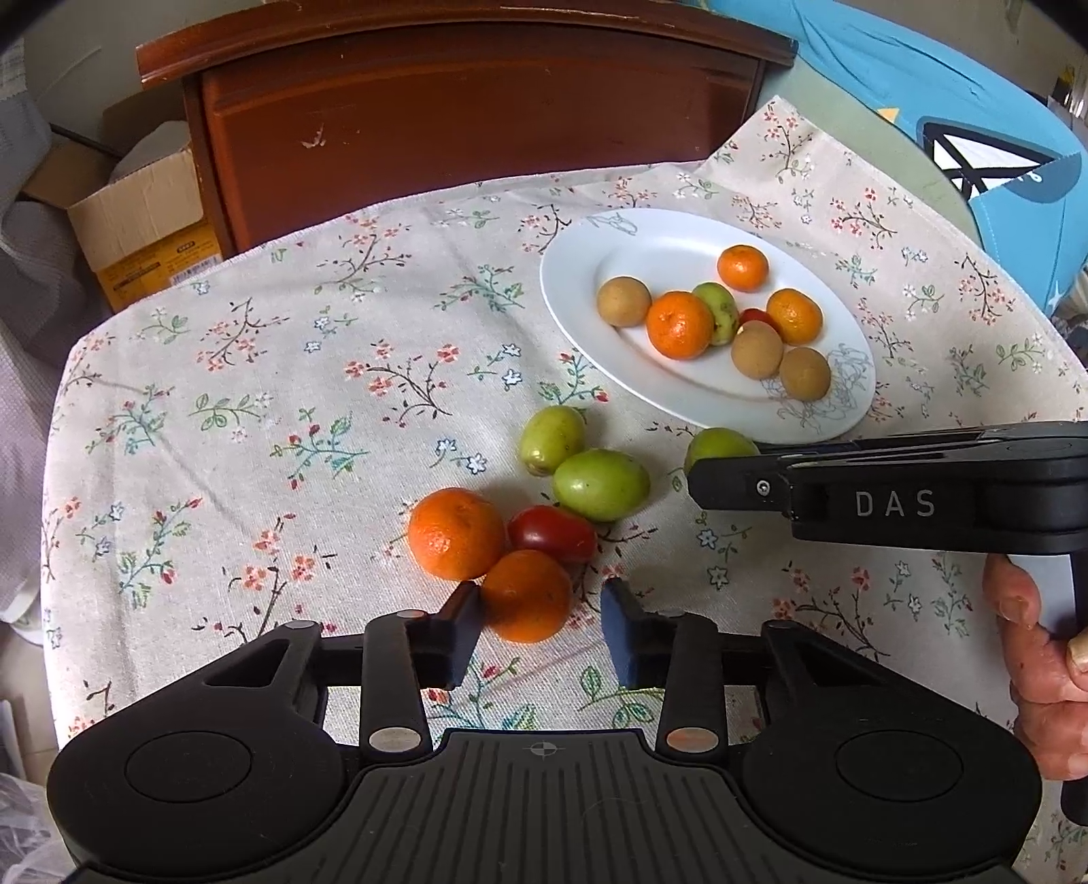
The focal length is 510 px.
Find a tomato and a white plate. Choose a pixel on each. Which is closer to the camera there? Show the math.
Tomato: pixel (557, 532), depth: about 17.1 cm
White plate: pixel (670, 249), depth: about 30.4 cm
Depths: 17.1 < 30.4
Closer: tomato
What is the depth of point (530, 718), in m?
0.15
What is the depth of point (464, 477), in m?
0.20
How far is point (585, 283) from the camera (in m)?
0.26
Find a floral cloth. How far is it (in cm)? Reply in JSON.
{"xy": [251, 431], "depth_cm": 20.0}
